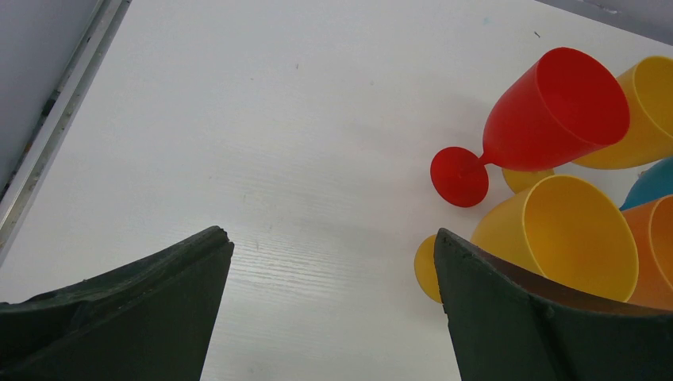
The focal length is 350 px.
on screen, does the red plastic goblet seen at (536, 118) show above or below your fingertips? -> above
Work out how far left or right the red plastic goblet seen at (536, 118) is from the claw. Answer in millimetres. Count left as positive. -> -144
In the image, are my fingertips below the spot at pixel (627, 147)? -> yes
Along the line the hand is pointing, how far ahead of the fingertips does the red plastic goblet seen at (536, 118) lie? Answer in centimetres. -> 11.8
